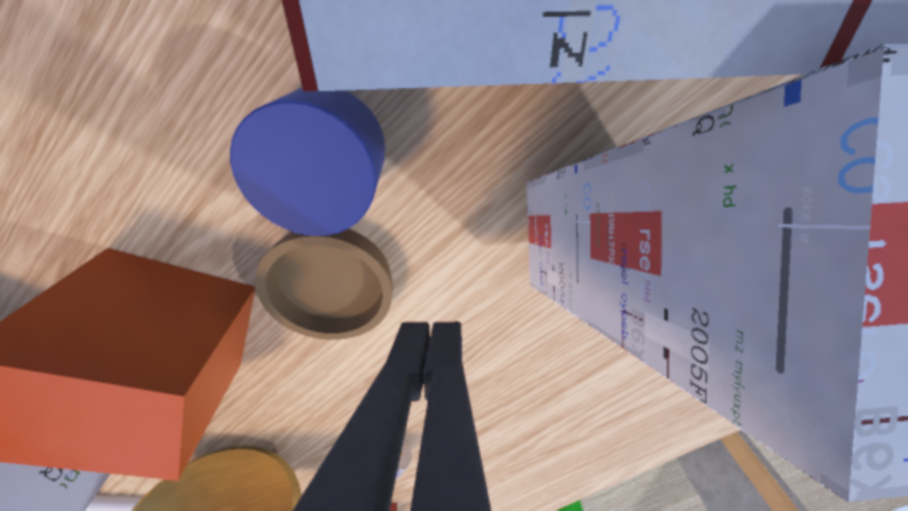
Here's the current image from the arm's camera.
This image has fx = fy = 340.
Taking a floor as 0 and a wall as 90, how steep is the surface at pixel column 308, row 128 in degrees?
~0°

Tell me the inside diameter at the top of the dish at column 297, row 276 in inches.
~2 inches

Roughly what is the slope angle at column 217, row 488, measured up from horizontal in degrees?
~90°

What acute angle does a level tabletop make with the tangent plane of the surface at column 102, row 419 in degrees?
~0°

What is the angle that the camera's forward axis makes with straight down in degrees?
~33°

